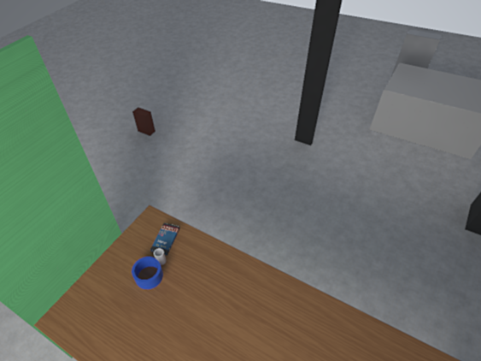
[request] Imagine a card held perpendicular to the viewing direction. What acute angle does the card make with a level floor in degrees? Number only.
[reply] 44
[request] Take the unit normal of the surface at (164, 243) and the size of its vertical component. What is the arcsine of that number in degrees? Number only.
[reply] 90
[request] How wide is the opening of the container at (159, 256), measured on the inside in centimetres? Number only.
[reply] 3
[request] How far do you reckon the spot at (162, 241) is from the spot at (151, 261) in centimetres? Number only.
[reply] 9
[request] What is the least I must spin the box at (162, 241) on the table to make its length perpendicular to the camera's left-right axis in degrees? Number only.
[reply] 15
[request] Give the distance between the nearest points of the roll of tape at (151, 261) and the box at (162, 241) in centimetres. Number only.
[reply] 4
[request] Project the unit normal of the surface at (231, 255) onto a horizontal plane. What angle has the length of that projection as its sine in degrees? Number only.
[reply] 0
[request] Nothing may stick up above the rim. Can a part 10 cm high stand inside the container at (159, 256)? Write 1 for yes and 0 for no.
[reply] 0
